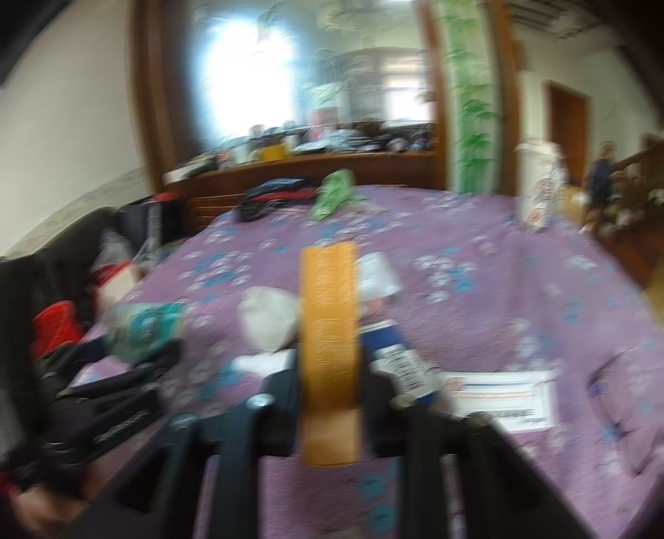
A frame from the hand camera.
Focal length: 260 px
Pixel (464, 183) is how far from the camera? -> About 0.794 meters.
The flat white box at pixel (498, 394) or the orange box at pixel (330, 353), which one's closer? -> The orange box.
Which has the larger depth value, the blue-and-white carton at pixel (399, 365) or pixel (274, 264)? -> Pixel (274, 264).
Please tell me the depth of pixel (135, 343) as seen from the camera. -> About 0.162 meters.
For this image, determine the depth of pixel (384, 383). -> About 0.087 meters.
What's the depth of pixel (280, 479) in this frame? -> About 0.133 meters.
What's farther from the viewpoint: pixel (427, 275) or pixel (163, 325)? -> Pixel (427, 275).
